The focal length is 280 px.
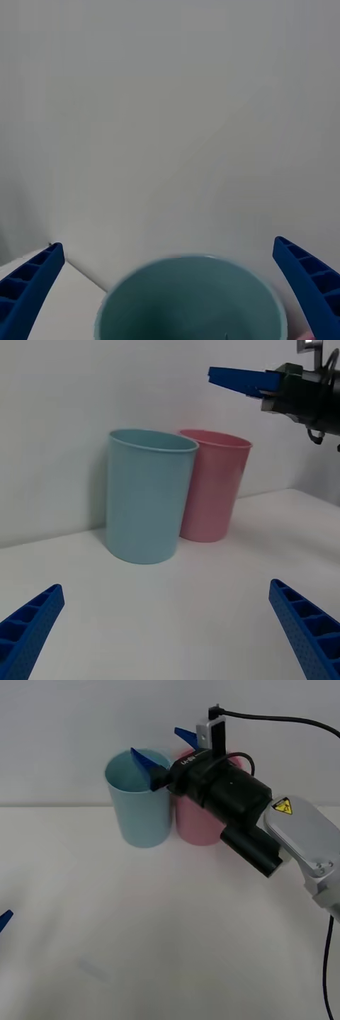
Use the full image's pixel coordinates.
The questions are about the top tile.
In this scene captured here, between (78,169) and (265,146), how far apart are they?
38.1 centimetres

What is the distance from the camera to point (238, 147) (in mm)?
281

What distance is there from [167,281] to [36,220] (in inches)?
23.90

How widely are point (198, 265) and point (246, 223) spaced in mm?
76

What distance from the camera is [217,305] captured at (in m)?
0.325

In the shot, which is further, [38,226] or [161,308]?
[38,226]

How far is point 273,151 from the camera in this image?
257 mm

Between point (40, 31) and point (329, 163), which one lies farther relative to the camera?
point (40, 31)

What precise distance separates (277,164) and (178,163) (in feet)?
0.408

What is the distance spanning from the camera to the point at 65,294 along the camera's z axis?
1.988 ft

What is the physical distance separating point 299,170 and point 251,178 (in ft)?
0.157

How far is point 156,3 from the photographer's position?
0.302 m

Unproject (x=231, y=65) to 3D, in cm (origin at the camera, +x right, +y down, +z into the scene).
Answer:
(5.8, -9.9, 26.2)

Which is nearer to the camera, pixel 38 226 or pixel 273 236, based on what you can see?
pixel 273 236

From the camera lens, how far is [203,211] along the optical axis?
1.107ft

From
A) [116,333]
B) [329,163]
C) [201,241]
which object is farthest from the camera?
[201,241]

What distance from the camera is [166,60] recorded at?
315 millimetres

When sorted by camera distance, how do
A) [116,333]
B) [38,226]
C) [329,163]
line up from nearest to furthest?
[329,163] → [116,333] → [38,226]

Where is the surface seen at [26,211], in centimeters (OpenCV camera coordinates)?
(-43.8, 12.9, 84.2)

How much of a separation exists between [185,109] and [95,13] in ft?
0.648

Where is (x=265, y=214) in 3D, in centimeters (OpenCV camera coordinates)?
(9.6, 4.4, 28.0)

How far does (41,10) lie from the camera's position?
469 millimetres

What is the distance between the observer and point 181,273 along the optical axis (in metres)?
0.329
